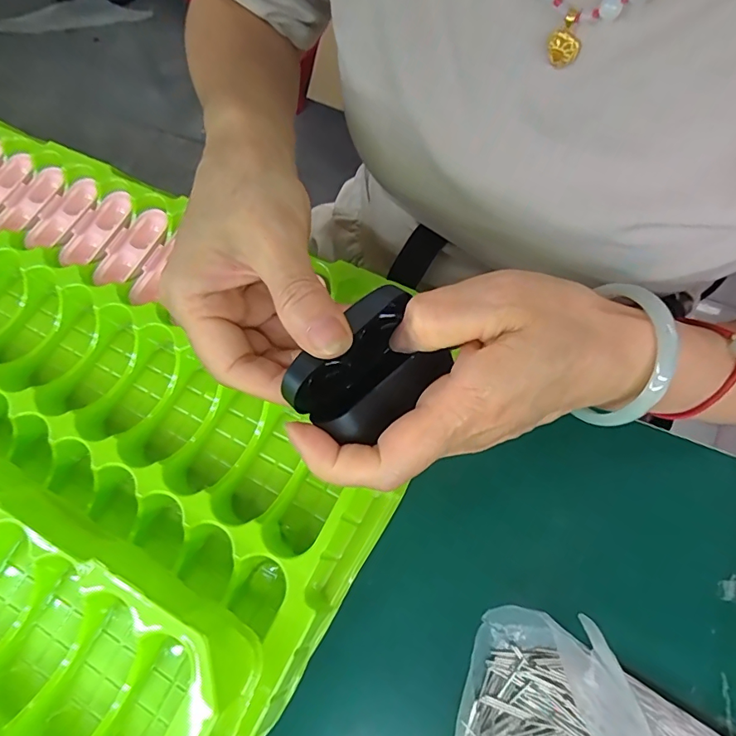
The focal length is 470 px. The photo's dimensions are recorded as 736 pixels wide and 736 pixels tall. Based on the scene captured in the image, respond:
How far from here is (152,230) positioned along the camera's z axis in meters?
0.316

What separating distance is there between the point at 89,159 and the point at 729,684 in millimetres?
464

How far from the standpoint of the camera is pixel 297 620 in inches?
8.23

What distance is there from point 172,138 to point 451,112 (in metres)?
1.382

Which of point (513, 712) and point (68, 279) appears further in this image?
point (68, 279)

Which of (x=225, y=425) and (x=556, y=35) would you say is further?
(x=225, y=425)

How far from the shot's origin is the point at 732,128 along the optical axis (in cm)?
16.9

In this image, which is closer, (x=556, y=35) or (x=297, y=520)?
(x=556, y=35)

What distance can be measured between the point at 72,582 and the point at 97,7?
2022mm

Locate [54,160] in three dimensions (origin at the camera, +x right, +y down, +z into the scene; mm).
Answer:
(-219, -145, 330)

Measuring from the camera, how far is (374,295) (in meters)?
0.184

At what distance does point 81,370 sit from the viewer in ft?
0.950

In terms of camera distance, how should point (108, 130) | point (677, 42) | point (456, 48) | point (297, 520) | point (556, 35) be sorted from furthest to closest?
point (108, 130)
point (297, 520)
point (456, 48)
point (556, 35)
point (677, 42)

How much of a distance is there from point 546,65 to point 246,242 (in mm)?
140

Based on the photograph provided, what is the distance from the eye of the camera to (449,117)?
8.81 inches

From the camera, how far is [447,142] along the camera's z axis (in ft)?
0.753

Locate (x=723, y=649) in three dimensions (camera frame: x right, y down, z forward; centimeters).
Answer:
(16.2, 12.8, 21.5)

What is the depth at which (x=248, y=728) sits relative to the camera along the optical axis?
7.70 inches

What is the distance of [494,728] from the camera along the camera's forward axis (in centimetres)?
20.9

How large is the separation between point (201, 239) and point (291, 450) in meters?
0.128

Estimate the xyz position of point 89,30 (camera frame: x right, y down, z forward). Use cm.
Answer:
(-91.1, -110.3, 154.1)

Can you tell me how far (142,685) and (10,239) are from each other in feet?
0.919

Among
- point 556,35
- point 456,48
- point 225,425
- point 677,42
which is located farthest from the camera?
point 225,425
